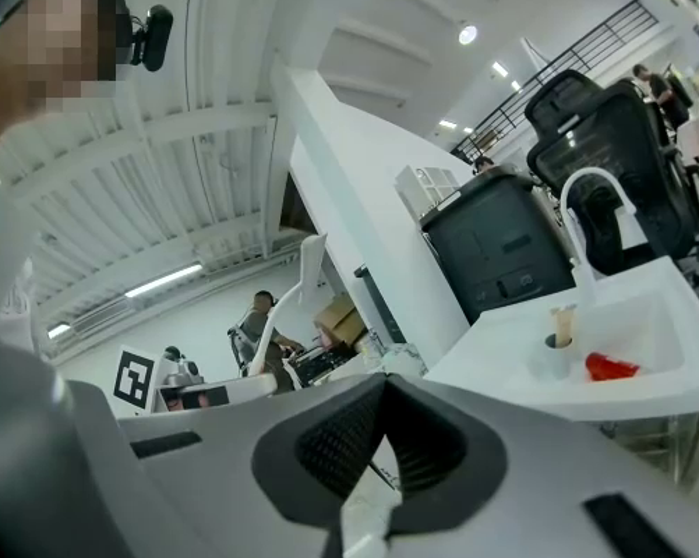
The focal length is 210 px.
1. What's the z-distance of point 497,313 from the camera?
0.7m
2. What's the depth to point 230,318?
3.9m
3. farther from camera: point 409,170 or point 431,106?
Point 431,106
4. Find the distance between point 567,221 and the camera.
0.4m
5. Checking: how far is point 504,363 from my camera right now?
0.5m
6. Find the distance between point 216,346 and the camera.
3.7m
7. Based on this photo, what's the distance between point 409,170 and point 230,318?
4.0m
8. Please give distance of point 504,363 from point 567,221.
0.4m
